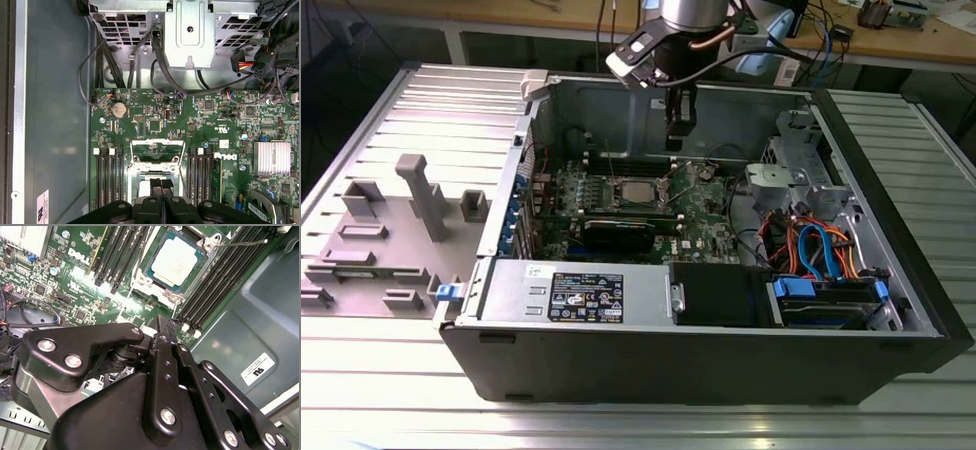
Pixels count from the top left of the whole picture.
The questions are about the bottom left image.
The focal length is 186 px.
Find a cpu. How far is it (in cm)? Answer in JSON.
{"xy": [175, 261], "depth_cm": 21.2}
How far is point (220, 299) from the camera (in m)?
0.241
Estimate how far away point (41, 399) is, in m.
0.064
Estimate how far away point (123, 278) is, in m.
0.230
